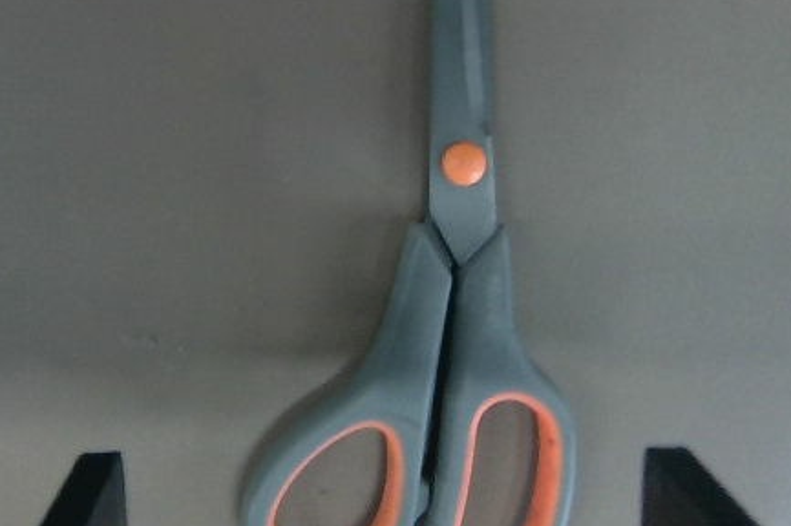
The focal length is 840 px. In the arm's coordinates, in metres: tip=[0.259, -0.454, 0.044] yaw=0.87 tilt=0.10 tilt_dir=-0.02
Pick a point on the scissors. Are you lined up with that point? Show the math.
Scissors: pixel (453, 327)
Spot straight below the gripper: (353, 380)
Offset right in the picture ≈ 0.024 m
Offset up in the picture ≈ 0.012 m
Picture right, in the arm's axes = (cos(yaw), sin(yaw)) = (cos(0.87), sin(0.87)) = (0.645, 0.764)
Picture up, in the arm's axes = (-sin(yaw), cos(yaw)) = (-0.764, 0.645)
Move = offset right × picture right + offset up × picture up = 0.024 × (0.645, 0.764) + 0.012 × (-0.764, 0.645) = (0.006, 0.026) m
Target = tip + move = (0.259, -0.454) + (0.006, 0.026) = (0.265, -0.428) m
Length of the move = √(0.006² + 0.026²) = 0.027 m
Lined up (within 0.02 m)? 0.027 ≥ 0.02, so no
